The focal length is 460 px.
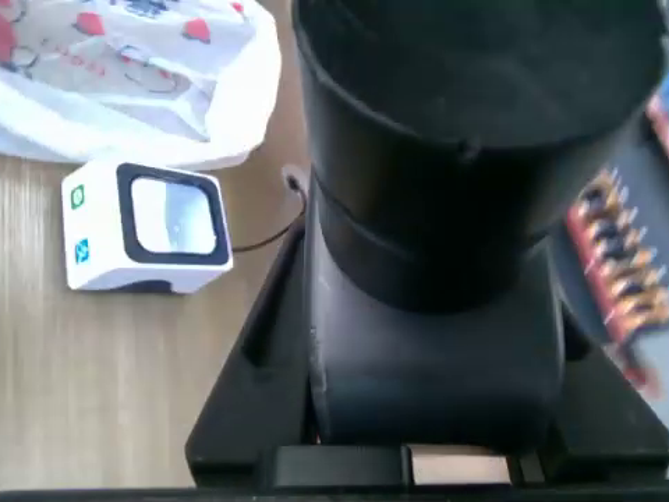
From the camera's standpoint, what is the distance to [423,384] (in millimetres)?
66

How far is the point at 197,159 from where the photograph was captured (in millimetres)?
485

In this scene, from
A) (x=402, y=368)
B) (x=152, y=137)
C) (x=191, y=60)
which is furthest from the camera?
(x=191, y=60)

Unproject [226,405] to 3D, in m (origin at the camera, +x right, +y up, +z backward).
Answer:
(-0.019, -0.027, -0.080)

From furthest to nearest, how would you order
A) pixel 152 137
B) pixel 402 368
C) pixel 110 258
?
pixel 152 137 → pixel 110 258 → pixel 402 368

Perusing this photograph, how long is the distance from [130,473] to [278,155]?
44.7cm

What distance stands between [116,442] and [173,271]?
0.433ft

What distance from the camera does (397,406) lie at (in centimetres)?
6.8

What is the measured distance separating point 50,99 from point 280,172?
1.043 ft

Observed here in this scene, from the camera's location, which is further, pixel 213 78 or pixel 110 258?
pixel 213 78

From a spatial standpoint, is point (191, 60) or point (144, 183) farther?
point (191, 60)

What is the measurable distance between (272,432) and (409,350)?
0.090 feet

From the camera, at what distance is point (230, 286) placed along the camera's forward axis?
19.20 inches

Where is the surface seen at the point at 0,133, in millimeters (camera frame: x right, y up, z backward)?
(-239, 85, -336)

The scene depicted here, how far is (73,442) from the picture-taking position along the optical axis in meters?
0.319

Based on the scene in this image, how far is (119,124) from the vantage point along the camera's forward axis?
1.368 ft

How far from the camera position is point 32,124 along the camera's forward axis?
13.33 inches

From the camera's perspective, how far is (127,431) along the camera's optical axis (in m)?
0.349

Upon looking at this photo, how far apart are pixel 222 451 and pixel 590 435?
0.059m

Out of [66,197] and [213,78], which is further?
[213,78]

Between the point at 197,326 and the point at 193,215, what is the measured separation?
111mm

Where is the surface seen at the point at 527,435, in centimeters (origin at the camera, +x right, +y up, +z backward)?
(3.1, -2.9, -7.1)

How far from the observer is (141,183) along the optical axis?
0.370 m
